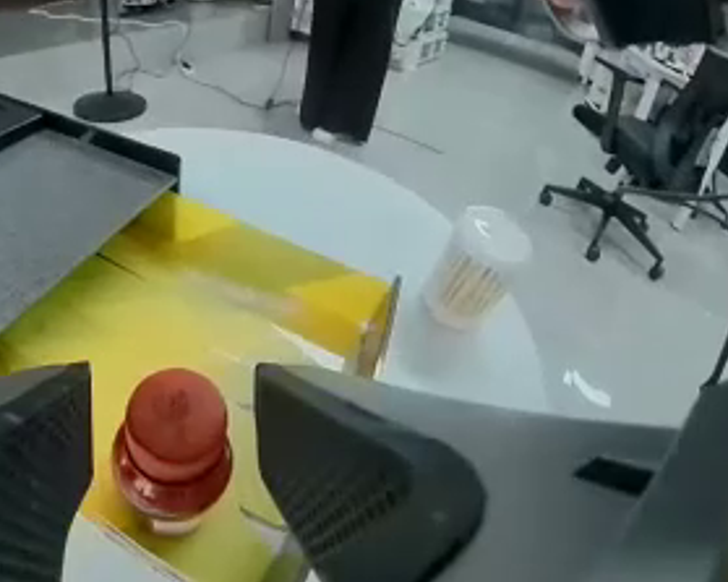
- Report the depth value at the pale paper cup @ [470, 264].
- 28.8 centimetres or so.
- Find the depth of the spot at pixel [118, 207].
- Estimated at 21.2 centimetres.
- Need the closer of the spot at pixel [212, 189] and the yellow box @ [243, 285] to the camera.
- The yellow box @ [243, 285] is nearer the lens.
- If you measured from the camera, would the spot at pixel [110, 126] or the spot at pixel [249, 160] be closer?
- Pretty sure it's the spot at pixel [249, 160].
